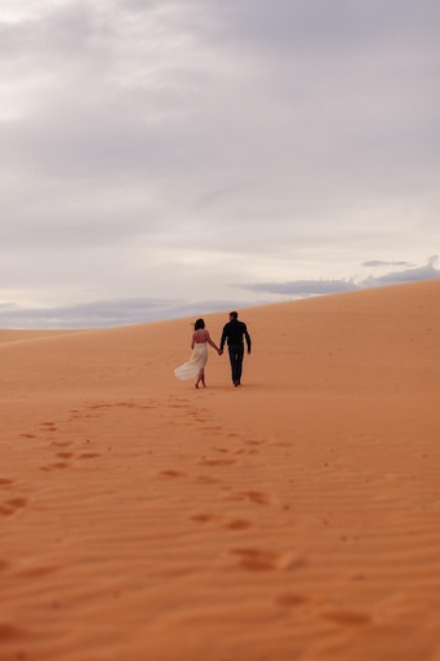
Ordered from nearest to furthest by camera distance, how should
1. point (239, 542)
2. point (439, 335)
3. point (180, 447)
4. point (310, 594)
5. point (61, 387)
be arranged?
point (310, 594), point (239, 542), point (180, 447), point (61, 387), point (439, 335)

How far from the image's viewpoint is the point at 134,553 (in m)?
4.35

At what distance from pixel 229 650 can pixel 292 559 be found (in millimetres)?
1149

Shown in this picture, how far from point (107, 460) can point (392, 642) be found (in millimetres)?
4112

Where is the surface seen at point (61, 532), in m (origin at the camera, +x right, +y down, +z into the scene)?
(-1.06, 1.35, 4.68)

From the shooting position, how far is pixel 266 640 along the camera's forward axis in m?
3.27

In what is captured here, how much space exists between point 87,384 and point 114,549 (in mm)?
15708

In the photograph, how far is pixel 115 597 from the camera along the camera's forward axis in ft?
12.1

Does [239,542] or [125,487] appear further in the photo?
[125,487]

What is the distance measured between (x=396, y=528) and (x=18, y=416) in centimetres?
680

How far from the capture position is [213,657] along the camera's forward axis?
3.13m

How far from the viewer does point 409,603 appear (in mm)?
3752

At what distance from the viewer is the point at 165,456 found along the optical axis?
23.6ft

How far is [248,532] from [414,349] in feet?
58.5

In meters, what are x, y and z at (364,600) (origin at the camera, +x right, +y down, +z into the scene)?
(0.78, 1.46, 3.76)

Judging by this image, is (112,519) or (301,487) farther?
(301,487)

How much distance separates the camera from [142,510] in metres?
5.22

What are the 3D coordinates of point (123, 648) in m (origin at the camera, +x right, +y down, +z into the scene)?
(-0.44, 1.45, 3.18)

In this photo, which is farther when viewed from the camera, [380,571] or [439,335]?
[439,335]

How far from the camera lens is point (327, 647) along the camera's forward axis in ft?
10.6

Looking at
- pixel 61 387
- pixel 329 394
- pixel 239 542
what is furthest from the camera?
pixel 61 387

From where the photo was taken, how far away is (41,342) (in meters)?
30.4

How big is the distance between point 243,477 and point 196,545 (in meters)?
1.92
